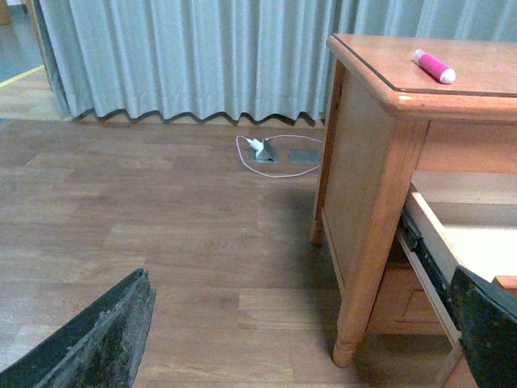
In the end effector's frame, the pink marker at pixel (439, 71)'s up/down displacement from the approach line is 0.3 cm up.
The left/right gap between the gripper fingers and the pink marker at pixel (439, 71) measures 18.9 cm right.
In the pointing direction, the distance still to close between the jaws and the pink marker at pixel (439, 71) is 34.4 cm.
